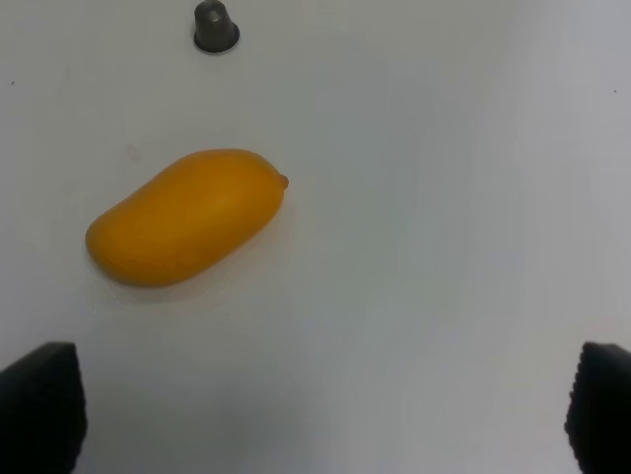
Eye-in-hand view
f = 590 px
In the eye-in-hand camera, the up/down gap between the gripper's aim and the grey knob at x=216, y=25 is 5.2 cm up.
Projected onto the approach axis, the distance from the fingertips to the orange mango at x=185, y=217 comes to 22.0 cm.
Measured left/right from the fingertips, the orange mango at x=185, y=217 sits 7.7 cm left.
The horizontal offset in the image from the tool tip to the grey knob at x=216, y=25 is 7.5 cm left.
